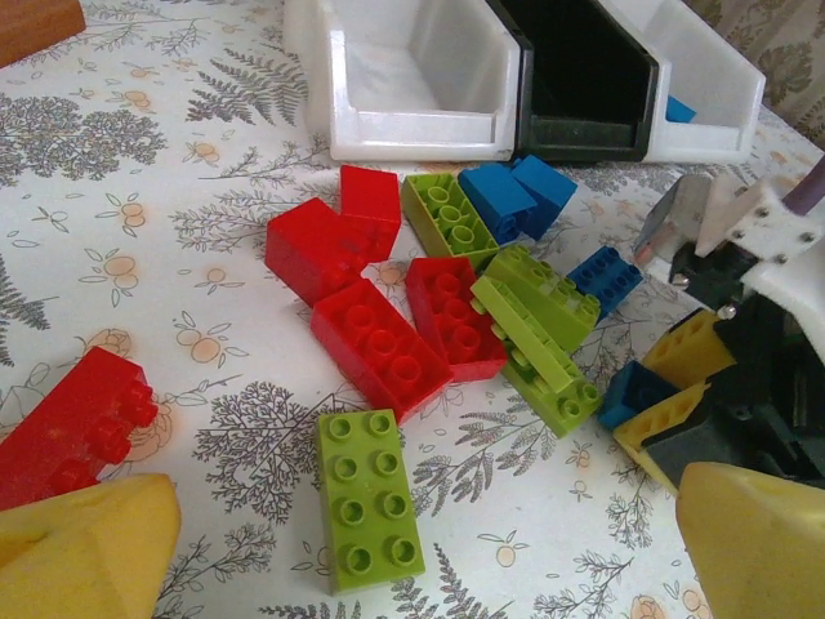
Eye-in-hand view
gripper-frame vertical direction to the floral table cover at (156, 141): Up.
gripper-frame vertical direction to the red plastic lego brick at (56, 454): Down.
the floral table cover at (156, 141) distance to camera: 28.7 cm.
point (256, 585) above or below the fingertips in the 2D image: Below.
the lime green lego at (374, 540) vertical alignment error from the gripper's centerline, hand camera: 8.0 cm down.
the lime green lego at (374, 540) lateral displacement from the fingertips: 1.7 cm to the left.
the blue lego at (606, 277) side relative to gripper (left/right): Right.
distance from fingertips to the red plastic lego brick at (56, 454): 13.1 cm.
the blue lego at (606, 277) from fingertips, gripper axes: 11.0 cm to the right; 4.0 cm down; 20.7 cm forward.
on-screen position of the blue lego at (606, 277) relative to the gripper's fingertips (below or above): Above.
